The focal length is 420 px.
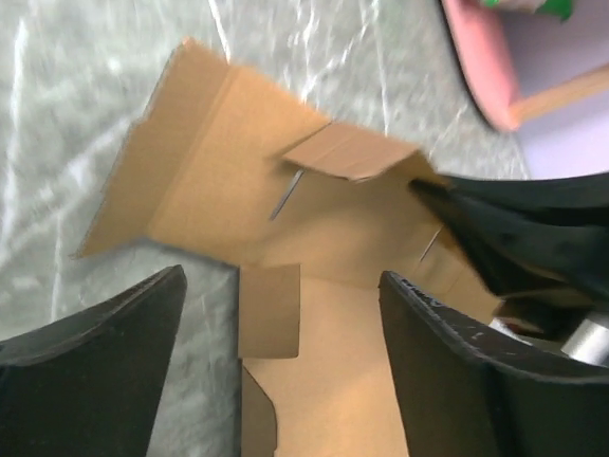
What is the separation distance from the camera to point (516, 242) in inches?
6.63

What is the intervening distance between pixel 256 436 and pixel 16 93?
194 mm

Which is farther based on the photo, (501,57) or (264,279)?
(501,57)

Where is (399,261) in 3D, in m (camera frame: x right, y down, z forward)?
(0.064, 0.023, 0.281)

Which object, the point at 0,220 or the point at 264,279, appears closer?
the point at 0,220

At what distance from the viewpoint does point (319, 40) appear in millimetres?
358

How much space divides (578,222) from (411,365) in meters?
0.098

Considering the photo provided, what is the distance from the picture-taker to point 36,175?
0.591ft

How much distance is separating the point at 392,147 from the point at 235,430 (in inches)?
6.49

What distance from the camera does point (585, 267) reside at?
13.9 centimetres

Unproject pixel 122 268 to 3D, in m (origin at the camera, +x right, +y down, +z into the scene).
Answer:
(-0.088, 0.019, 0.197)

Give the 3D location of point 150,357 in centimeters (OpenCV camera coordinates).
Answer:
(-4.4, 3.7, 11.7)

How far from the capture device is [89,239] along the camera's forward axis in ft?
0.583

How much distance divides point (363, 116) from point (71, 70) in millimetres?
245

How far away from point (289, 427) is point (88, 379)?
0.544ft

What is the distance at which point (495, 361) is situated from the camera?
0.233 ft

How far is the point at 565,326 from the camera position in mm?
168

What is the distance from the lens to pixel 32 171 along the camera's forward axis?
0.588 ft

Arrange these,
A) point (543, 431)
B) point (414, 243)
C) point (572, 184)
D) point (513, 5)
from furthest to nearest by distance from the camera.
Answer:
point (513, 5) > point (414, 243) > point (572, 184) > point (543, 431)

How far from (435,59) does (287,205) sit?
1.333 ft

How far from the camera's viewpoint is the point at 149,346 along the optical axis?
0.379 feet

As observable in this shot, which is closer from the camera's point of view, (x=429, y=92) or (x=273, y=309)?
(x=273, y=309)

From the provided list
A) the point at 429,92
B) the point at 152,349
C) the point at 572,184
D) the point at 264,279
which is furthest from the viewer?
the point at 429,92
